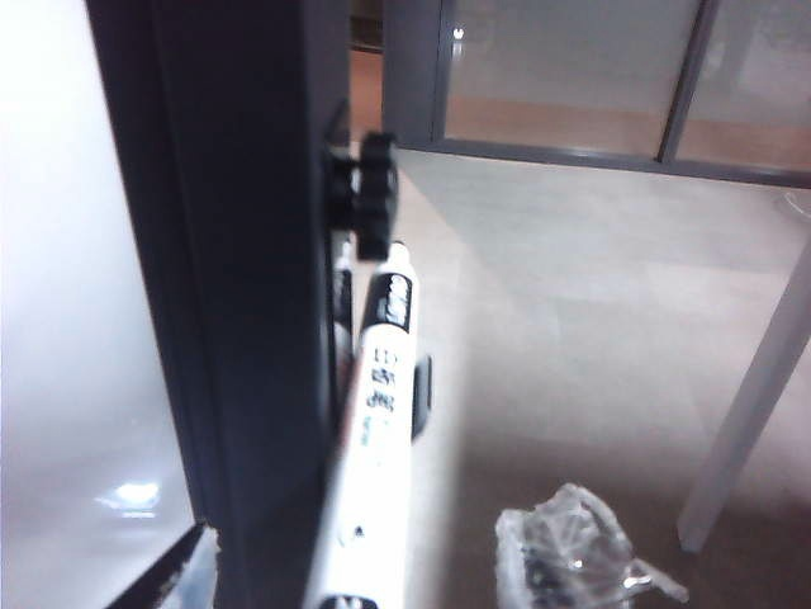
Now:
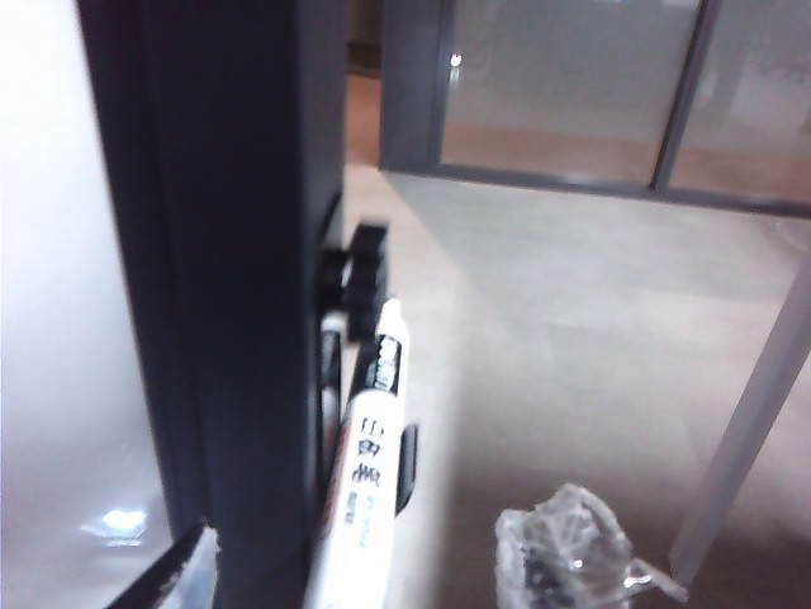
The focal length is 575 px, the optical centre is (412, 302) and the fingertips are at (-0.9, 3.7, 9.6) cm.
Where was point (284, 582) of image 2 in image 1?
[299, 511]
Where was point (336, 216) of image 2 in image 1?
[342, 122]
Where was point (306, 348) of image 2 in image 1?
[315, 265]
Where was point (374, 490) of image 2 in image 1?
[389, 415]
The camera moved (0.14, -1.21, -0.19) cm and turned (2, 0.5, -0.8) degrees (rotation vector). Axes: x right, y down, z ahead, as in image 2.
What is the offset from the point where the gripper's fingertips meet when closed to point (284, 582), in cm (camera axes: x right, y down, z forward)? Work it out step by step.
Same point in image 1: (299, 511)
Lens distortion: small
With the camera's turn undone = (299, 511) rotated by (-2, -0.5, 0.8) degrees = (289, 533)
Parallax in y = 533 - 582 = -49 px
Pixels from centre = 533 - 302 = 231 px
Depth = (focal length · move down - pixels from centre · move ahead) / parallax = (575 · (-1.21) - 231 · (-0.19)) / (-49) = (-695.75 - (-43.89)) / (-49) = -651.86 / (-49) = 13.3 cm
Right of the camera = (x - centre x) · depth / focal length = (284 - 412) · 13.3 / 575 = -3.0 cm
Down from the camera = (y - centre y) · depth / focal length = (582 - 302) · 13.3 / 575 = 6.5 cm
Offset = (right, down, depth) - fingertips = (-3.0, 6.5, 13.3) - (-0.9, 3.7, 9.6) = (-2.1, 2.8, 3.7) cm
Between the fingers? no
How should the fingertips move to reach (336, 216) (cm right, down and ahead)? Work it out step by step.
Same point in image 1: (342, 122)
Lens distortion: small
With the camera's turn undone = (342, 122) rotated by (-2, -0.5, 0.8) degrees = (340, 143)
Parallax in y = 143 - 216 = -73 px
Pixels from centre = 143 - 302 = -159 px
Depth = (focal length · move down - pixels from centre · move ahead) / parallax = (575 · (-1.21) - (-159) · (-0.19)) / (-73) = (-695.75 - 30.21) / (-73) = -725.96 / (-73) = 9.9 cm
Right of the camera = (x - centre x) · depth / focal length = (336 - 412) · 9.9 / 575 = -1.3 cm
Down from the camera = (y - centre y) · depth / focal length = (216 - 302) · 9.9 / 575 = -1.5 cm
Offset = (right, down, depth) - fingertips = (-1.3, -1.5, 9.9) - (-0.9, 3.7, 9.6) = (-0.4, -5.2, 0.3) cm
Between the fingers? no
